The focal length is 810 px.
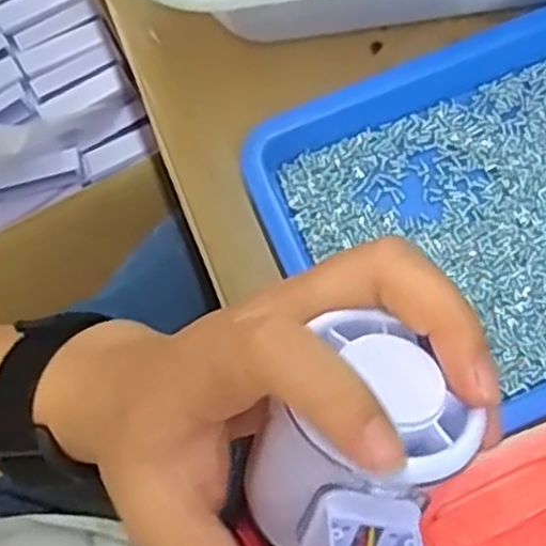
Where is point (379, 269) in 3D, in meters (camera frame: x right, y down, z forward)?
(0.030, -0.001, 0.223)

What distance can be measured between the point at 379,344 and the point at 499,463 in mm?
108

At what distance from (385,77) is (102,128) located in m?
0.620

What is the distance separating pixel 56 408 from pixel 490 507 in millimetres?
162

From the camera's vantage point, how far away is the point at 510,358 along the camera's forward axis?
0.346 meters

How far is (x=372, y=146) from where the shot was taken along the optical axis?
1.283 feet

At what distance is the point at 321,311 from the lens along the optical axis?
23.0 cm

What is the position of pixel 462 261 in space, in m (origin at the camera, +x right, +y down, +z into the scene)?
(0.086, -0.005, 0.360)

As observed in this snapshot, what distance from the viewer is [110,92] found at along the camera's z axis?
931mm

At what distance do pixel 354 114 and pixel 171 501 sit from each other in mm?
215

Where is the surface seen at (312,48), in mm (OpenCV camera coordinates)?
(22, -117, 423)

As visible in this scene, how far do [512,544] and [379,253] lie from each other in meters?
0.160

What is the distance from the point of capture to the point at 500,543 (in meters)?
0.313

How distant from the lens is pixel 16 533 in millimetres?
439

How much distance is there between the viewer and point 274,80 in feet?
1.420

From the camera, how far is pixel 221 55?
43.5cm

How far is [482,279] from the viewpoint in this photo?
1.170 ft

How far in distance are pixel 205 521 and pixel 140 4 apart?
295 mm
